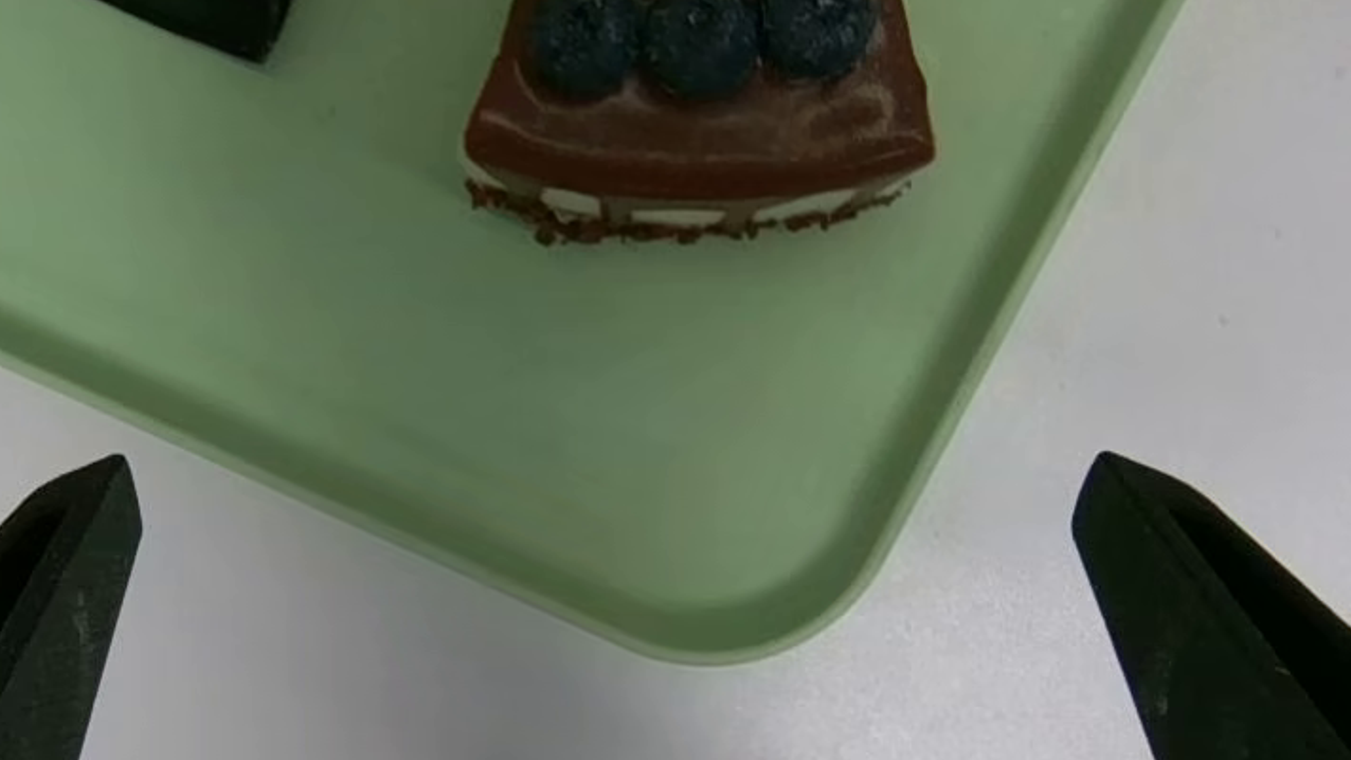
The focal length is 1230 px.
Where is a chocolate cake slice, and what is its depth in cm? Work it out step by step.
Position in the image: (702, 97)
Edge pixels: (501, 49), (912, 49)
Size in pixels = 912 - 501 = 411 px
Real size ≈ 5.9 cm
Depth = focal length × real size / size in pixels = 1230 × 5.9 / 411 = 17.7 cm
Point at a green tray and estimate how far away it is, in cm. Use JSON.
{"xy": [633, 423], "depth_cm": 23.3}
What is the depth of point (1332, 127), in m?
0.21
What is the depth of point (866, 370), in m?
0.23
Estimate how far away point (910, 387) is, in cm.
22.5
